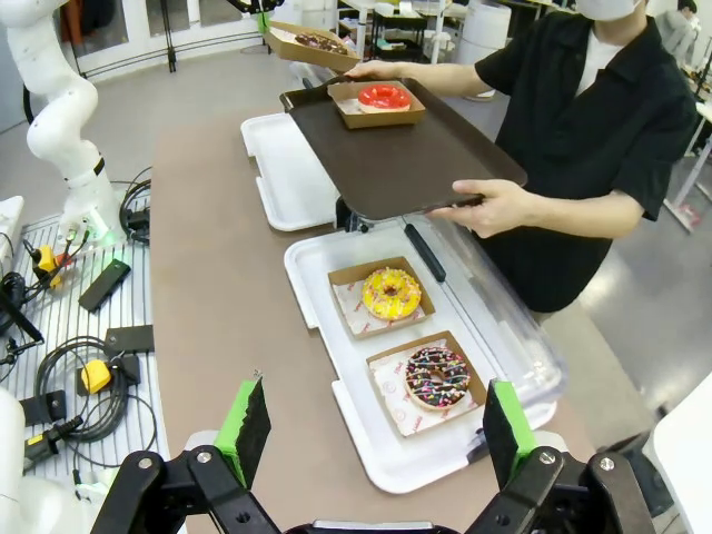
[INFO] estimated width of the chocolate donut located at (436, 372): 91 millimeters
